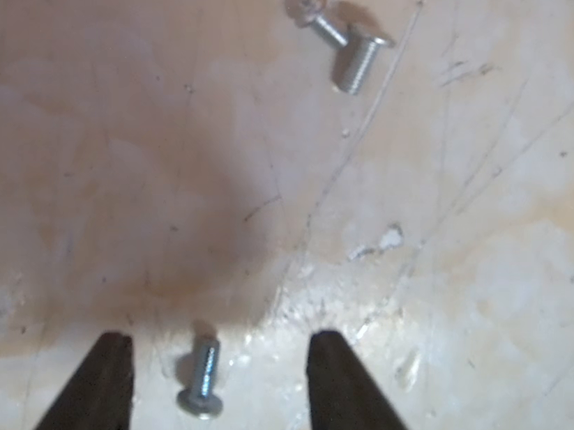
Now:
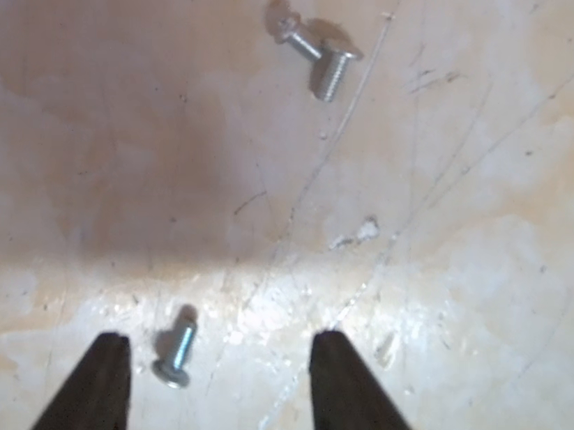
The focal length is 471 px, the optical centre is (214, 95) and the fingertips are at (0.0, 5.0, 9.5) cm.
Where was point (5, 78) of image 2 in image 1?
out of view
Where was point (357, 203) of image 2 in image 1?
[380, 209]
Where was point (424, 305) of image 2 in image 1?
[449, 320]
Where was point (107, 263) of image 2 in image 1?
[97, 278]
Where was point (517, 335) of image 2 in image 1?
[545, 351]
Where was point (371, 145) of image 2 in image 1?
[397, 143]
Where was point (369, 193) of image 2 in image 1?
[394, 197]
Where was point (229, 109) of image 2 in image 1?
[240, 101]
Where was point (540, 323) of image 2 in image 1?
[569, 337]
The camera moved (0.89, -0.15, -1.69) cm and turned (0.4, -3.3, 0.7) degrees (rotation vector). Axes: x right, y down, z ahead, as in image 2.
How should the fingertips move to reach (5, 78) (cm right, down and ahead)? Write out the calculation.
Same point in image 1: out of view, so can't triangulate
Depth ≈ 12.7 cm
Right of the camera = (x − centre x) × depth ÷ focal length = (5 − 214) × 12.7 ÷ 471 = -5.6 cm
Down from the camera = (y − centre y) × depth ÷ focal length = (78 − 95) × 12.7 ÷ 471 = -0.5 cm
From the fingertips = (right, down, depth) − fingertips = (-5.6, -0.5, 12.7) − (0.0, 5.0, 9.5) = (-5.6, -5.5, 3.2) cm
Between the fingers? no
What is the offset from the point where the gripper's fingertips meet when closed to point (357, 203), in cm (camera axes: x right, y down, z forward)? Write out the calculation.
Same point in image 1: (380, 209)
Lens distortion: small
Without the rotation = (380, 209) rotated by (-0.4, 3.3, -0.7) degrees = (413, 213)
Shift in x = 413 − 357 = 56 px
Pixels from centre = 413 − 214 = 199 px
Depth = (focal length × move right − pixels from centre × move ahead) ÷ shift = (471 × 0.89 − 199 × (-1.69)) ÷ 56 = (419.19 − (-336.31)) ÷ 56 = 755.5 ÷ 56 = 13.5 cm
Right of the camera ≈ 4.1 cm
Down from the camera ≈ 2.9 cm
From the fingertips = (right, down, depth) − fingertips = (4.1, 2.9, 13.5) − (0.0, 5.0, 9.5) = (4.1, -2.1, 4.0) cm
Between the fingers? no
